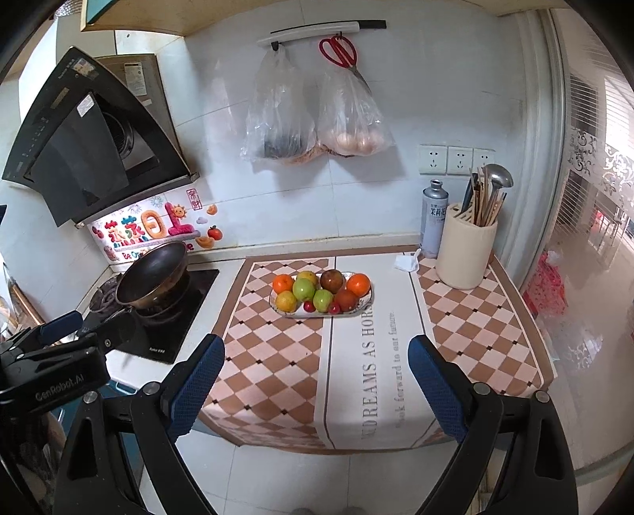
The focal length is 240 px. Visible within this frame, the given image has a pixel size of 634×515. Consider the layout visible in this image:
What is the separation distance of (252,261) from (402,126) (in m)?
0.67

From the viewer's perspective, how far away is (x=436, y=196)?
0.60 metres

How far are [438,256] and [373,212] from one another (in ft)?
0.80

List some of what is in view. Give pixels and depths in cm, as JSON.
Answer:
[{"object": "white oval plate", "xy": [359, 308], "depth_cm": 60.2}, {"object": "cream utensil holder", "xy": [466, 254], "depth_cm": 53.2}, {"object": "black wok", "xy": [153, 277], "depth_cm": 75.8}, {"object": "grey spray can", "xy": [434, 218], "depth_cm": 63.7}, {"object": "checkered cloth", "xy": [274, 357], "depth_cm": 54.7}]

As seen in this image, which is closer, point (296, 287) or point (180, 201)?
point (296, 287)

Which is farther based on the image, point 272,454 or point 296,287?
point 272,454

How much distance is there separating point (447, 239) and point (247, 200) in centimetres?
60.8

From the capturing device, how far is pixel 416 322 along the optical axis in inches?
21.80

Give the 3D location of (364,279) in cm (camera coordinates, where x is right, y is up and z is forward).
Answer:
(12.7, -2.8, 61.8)

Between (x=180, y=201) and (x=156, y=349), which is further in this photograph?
(x=180, y=201)

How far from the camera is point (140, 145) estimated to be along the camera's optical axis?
517mm

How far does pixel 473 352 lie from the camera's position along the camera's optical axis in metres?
0.45

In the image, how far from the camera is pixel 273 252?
865mm

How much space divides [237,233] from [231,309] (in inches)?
11.41

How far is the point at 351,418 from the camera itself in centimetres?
40.5

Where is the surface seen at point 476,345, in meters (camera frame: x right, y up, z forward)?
(0.379, -0.181, 0.461)

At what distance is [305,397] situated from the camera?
456 mm

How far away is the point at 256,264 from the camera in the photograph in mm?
847
